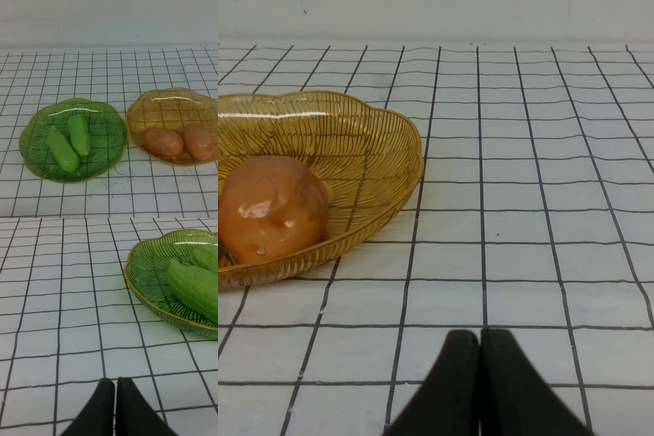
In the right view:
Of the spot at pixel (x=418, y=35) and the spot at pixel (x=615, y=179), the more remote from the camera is the spot at pixel (x=418, y=35).
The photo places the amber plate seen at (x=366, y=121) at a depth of 0.483 m.
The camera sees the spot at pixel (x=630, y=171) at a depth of 0.455 m.
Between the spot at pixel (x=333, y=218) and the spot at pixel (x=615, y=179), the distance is 0.228 m.
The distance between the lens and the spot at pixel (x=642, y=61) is 0.669 m.
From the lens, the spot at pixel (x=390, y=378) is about 0.285 m away.
